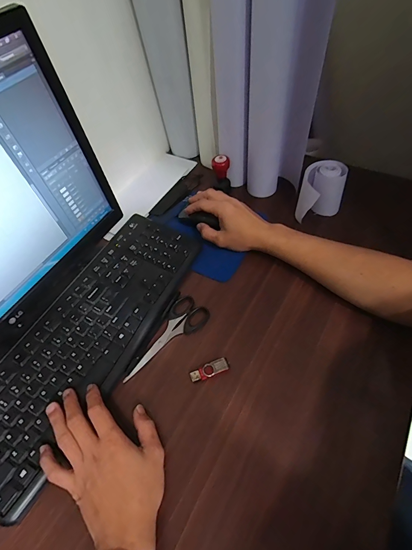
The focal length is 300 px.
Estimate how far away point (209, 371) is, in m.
0.408
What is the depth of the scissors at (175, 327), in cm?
44.9
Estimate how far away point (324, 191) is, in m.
0.503
